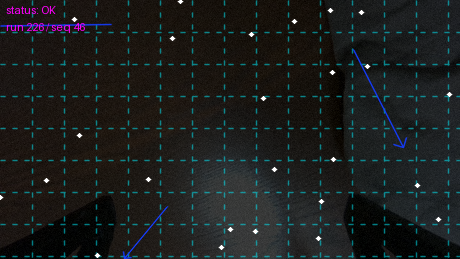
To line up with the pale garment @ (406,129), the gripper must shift right.
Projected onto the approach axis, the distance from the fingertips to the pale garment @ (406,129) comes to 13.3 cm.
